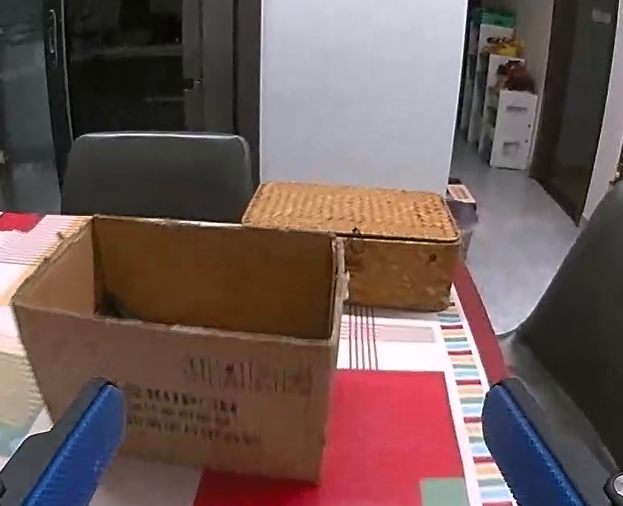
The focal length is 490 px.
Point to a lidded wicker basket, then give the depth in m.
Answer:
(360, 244), 0.553 m

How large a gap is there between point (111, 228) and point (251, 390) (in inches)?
8.63

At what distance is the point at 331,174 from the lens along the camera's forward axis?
1548mm

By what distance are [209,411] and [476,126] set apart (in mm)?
3966

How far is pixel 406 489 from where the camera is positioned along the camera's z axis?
35.8 cm

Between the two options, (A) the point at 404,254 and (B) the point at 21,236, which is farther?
(B) the point at 21,236

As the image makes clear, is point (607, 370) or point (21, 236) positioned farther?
point (21, 236)

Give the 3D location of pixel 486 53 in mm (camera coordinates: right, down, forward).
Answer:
(1435, -1618, 3600)

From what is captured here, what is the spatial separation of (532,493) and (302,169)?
1.492 meters

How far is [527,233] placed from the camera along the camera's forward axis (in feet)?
8.310

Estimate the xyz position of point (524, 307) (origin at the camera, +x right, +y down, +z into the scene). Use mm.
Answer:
(891, 229, 1911)

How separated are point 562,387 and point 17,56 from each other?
77.66 inches

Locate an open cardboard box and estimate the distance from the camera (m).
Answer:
(185, 331), 0.289 m

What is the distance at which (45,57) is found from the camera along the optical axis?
57.94 inches

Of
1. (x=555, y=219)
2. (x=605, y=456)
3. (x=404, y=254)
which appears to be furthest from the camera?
(x=555, y=219)

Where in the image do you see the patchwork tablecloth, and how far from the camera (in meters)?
(360, 491), 0.358 meters

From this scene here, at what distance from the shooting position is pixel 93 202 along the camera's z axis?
0.872 meters

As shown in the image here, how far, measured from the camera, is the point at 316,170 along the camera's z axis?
5.065ft

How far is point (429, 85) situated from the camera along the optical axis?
139.2cm

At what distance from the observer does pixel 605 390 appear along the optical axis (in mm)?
644
